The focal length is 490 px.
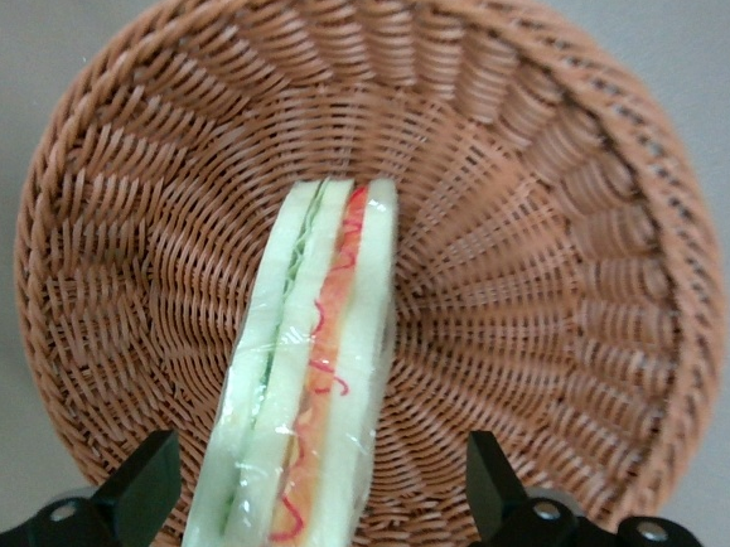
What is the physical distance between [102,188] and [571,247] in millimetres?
212

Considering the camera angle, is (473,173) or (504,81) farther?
(473,173)

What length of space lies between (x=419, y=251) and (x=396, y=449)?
108 millimetres

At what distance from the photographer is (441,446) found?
249 millimetres

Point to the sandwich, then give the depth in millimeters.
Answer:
[310, 388], 156 millimeters

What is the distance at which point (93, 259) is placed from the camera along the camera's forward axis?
0.235m

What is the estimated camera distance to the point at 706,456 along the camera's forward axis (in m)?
0.242

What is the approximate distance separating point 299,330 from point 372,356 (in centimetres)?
2.6

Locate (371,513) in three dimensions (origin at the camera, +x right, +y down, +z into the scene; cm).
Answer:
(0.3, 12.9, 26.0)

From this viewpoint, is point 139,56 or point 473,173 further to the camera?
point 473,173

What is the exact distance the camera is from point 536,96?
17.8cm

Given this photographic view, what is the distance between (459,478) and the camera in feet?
0.827

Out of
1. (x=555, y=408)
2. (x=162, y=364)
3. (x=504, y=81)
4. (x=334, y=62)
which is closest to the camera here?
(x=504, y=81)

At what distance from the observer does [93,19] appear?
23.9cm

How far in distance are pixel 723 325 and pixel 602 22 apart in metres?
0.131

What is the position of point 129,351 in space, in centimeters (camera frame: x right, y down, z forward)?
(-12.5, 4.1, 25.7)

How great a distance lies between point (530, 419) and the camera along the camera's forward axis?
237 millimetres

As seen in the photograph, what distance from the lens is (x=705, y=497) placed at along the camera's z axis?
24.7 centimetres
